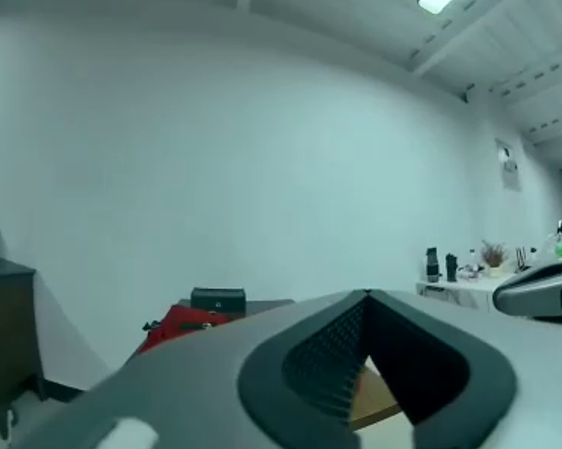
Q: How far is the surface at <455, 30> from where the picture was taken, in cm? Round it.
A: 106
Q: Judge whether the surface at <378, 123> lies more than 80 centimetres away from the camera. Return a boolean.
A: true
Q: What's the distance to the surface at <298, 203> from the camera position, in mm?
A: 1357
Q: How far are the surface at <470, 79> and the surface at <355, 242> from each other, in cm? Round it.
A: 230
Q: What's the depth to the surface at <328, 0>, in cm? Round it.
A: 125
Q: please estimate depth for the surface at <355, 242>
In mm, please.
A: 1409
